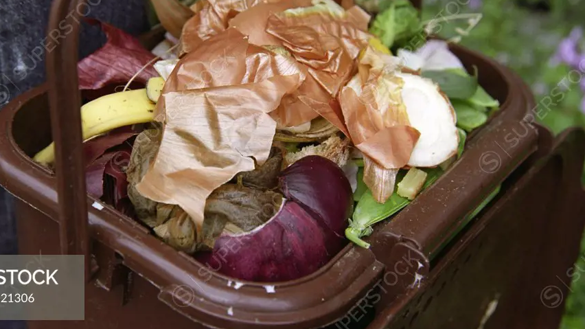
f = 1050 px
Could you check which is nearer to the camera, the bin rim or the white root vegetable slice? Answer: bin rim
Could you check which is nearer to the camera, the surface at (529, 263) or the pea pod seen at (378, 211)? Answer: pea pod seen at (378, 211)
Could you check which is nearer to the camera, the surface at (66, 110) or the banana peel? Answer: surface at (66, 110)
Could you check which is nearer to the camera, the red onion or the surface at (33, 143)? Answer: red onion
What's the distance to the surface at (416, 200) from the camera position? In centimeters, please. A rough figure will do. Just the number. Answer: 50
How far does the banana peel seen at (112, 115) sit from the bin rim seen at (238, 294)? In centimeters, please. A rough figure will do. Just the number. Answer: 13
